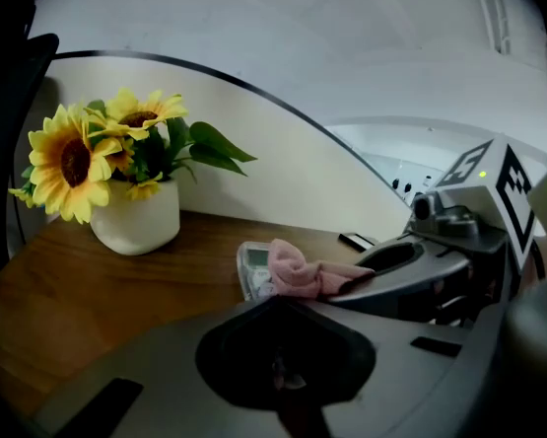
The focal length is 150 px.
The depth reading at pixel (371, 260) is 120 mm.
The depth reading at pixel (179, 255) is 164 mm.
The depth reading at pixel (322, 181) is 398 mm.
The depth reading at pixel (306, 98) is 2805 mm.
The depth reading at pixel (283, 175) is 341 mm.
